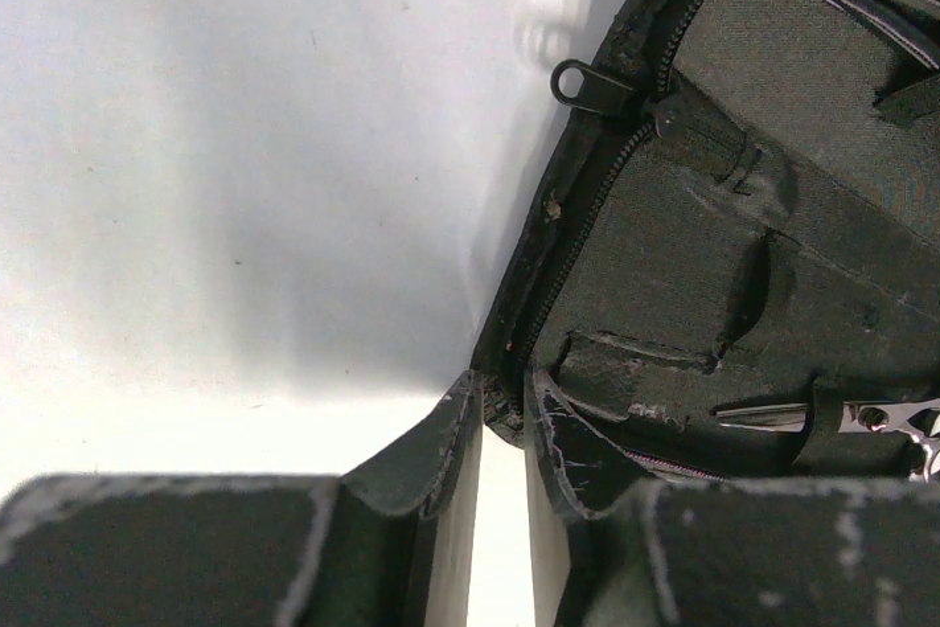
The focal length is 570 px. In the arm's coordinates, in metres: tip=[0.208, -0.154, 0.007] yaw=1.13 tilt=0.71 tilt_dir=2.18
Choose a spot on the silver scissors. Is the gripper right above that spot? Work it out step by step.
Silver scissors: at (871, 417)
Spot straight below the gripper: (499, 381)
Offset right in the image ≈ 0.146 m
Offset up in the image ≈ -0.036 m
Image right, in the arm's axes = (cos(yaw), sin(yaw)) = (cos(1.13), sin(1.13)) = (0.427, 0.904)
Image up, in the arm's axes = (-sin(yaw), cos(yaw)) = (-0.904, 0.427)
Move = offset right · image right + offset up · image up = 0.146 · (0.427, 0.904) + (-0.036) · (-0.904, 0.427) = (0.095, 0.117) m
New position = tip + move = (0.208, -0.154) + (0.095, 0.117) = (0.303, -0.037) m
Distance to move = √(0.095² + 0.117²) = 0.151 m
Lined up (within 0.02 m)? 0.151 ≥ 0.02, so no
